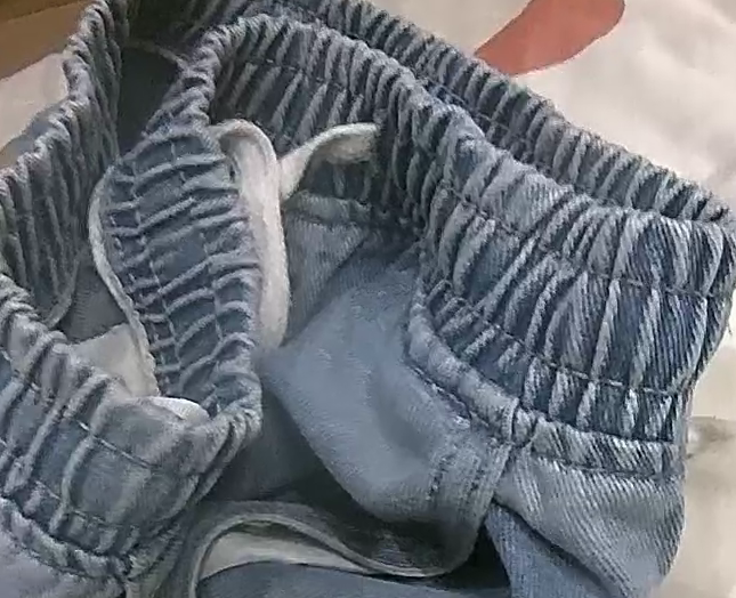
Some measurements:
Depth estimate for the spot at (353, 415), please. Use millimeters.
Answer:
175 millimeters from the camera.
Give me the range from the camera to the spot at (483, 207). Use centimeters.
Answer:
The camera is 17 centimeters from the spot at (483, 207).
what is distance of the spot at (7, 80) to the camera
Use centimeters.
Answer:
55 centimeters from the camera.
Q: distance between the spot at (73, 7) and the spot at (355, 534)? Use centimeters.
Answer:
Approximately 61 centimeters.
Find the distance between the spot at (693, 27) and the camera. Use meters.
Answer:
Depth: 0.31 meters.
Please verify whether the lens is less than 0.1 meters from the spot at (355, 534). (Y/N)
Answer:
N
